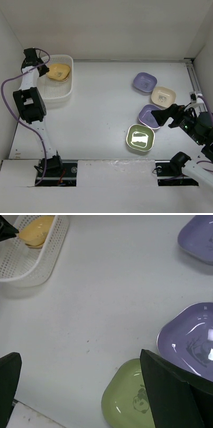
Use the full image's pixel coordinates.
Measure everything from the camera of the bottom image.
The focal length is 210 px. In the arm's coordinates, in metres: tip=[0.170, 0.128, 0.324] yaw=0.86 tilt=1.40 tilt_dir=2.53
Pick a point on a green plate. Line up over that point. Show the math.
Green plate: pixel (134, 403)
Spot straight below the gripper: (167, 408)
Gap right in the image: about -0.060 m
Gap up in the image: about 0.013 m
Image right, in the arm's axes = (cos(yaw), sin(yaw)) = (cos(0.86), sin(0.86)) = (0.652, 0.758)
Image up, in the arm's axes = (-sin(yaw), cos(yaw)) = (-0.758, 0.652)
Move = gap right * image right + gap up * image up = -0.060 * (0.652, 0.758) + 0.013 * (-0.758, 0.652) = (-0.049, -0.037) m
New position = tip + move = (0.170, 0.128) + (-0.049, -0.037) = (0.121, 0.091) m
Length of the move = sqrt((-0.049)^2 + (-0.037)^2) = 0.061 m
Lined up already (within 0.02 m)? 0.061 >= 0.02, so no
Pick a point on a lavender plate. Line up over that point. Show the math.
Lavender plate: pixel (205, 343)
Spot straight below the gripper: (167, 408)
Gap right in the image: about 0.089 m
Gap up in the image: about 0.106 m
Image right, in the arm's axes = (cos(yaw), sin(yaw)) = (cos(0.86), sin(0.86)) = (0.652, 0.758)
Image up, in the arm's axes = (-sin(yaw), cos(yaw)) = (-0.758, 0.652)
Move = gap right * image right + gap up * image up = 0.089 * (0.652, 0.758) + 0.106 * (-0.758, 0.652) = (-0.022, 0.137) m
New position = tip + move = (0.170, 0.128) + (-0.022, 0.137) = (0.148, 0.265) m
Length of the move = sqrt((-0.022)^2 + 0.137^2) = 0.139 m
Lined up already (within 0.02 m)? 0.139 >= 0.02, so no
